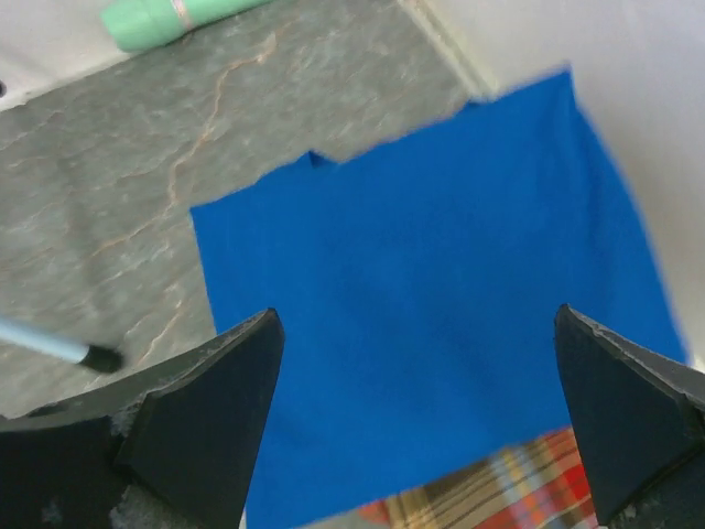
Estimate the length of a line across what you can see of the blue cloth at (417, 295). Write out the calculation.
Real span ≈ 19.4 cm
Opposite edges: (369, 152), (473, 461)
Apparent span = √((473 - 369)² + (461 - 152)²) = 326 px
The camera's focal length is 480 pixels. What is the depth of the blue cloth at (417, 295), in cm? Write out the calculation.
Distance from the camera = focal length × real span / apparent span = 480 × 19.4 / 326 = 28.6 cm
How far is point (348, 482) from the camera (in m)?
0.258
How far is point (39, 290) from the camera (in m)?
0.376
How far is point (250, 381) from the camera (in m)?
0.121
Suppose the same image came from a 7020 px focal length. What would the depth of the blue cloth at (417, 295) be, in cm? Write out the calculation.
Distance from the camera = focal length × real span / apparent span = 7020 × 19.4 / 326 = 417.8 cm
